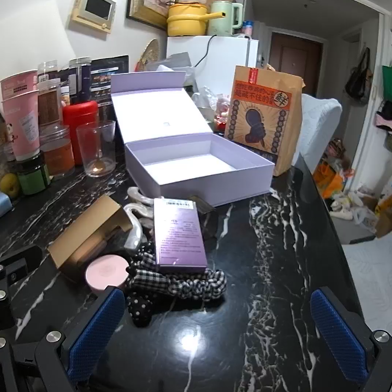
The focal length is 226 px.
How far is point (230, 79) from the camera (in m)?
1.05
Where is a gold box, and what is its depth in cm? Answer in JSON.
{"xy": [83, 235], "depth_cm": 21.1}
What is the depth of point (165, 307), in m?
0.21
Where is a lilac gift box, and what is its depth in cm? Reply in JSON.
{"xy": [200, 179], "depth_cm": 32.5}
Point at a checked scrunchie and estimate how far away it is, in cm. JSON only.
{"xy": [186, 286], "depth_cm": 20.6}
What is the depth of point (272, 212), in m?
0.37
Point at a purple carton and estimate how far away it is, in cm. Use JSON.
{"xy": [178, 236], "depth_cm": 22.7}
